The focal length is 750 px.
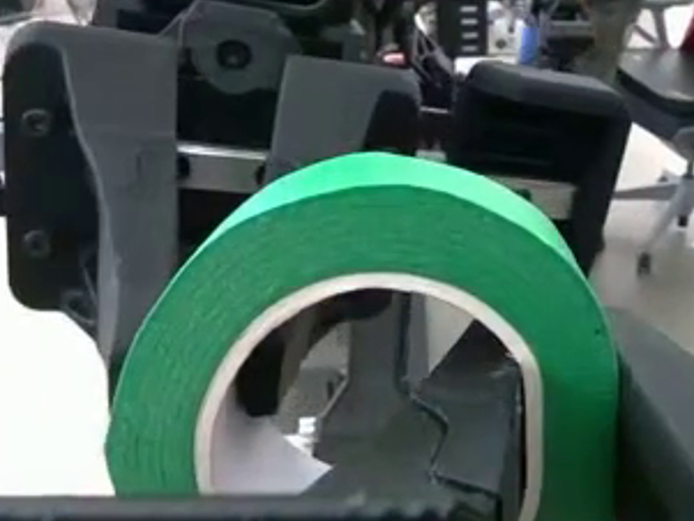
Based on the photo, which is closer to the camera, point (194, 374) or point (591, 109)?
point (194, 374)

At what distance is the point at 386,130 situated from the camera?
0.526ft

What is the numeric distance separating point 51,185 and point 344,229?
0.097 m

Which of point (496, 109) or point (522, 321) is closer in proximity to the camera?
point (522, 321)

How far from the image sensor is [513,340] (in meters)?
0.084

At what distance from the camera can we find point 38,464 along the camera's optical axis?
2.052m

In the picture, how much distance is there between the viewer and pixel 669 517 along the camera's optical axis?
6.9 cm

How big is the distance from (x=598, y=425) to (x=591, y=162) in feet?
0.386

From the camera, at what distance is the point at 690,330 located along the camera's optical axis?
7.007 feet

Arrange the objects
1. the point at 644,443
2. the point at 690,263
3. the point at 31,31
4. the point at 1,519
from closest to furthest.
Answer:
the point at 1,519, the point at 644,443, the point at 31,31, the point at 690,263

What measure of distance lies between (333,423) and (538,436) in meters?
0.463

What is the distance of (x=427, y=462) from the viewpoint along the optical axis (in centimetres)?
6.5

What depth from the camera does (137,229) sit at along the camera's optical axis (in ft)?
0.467

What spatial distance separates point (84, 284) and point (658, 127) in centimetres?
237.7

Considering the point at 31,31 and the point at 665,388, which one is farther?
the point at 31,31

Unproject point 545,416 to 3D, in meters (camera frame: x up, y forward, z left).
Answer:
(-0.018, 0.085, -0.023)

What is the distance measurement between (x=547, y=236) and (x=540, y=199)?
0.112 meters

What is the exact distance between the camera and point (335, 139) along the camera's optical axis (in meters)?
0.155

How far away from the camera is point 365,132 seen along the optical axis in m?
0.156

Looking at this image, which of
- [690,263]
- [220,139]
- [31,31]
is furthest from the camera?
[690,263]

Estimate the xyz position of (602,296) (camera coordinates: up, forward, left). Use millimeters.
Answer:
(-118, 2331, -830)

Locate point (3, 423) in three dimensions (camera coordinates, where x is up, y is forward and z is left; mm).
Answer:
(-430, 2207, 896)

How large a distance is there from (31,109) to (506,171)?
107 millimetres
